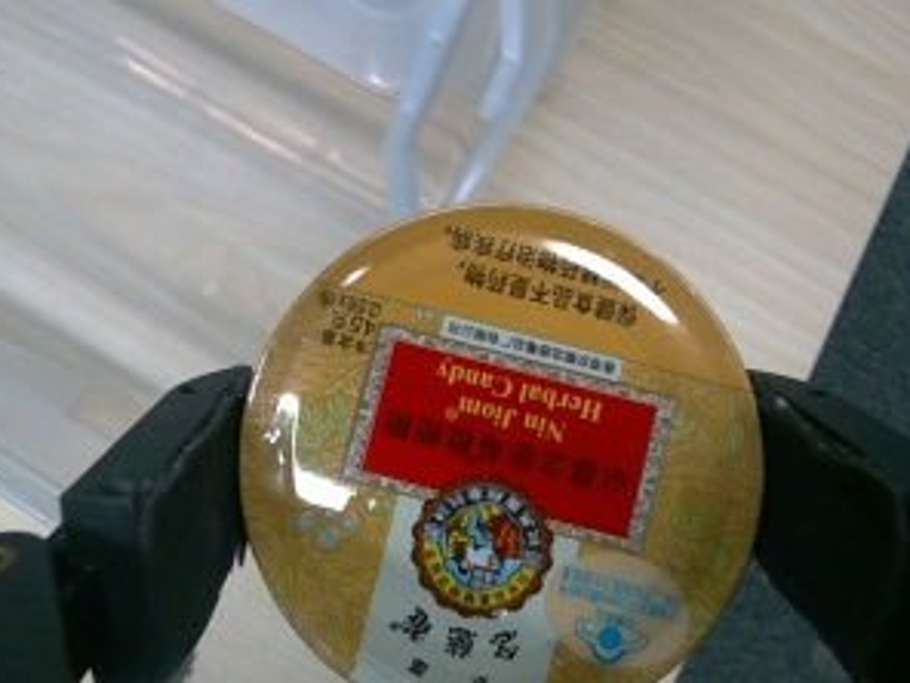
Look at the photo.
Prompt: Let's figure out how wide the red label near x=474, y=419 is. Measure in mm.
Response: 12 millimetres.

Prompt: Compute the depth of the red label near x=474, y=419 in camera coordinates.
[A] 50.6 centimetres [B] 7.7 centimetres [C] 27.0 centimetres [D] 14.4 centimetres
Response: [B]

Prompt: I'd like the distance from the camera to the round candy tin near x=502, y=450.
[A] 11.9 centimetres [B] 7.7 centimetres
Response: [B]

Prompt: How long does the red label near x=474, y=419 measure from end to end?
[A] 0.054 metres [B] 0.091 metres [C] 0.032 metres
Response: [C]

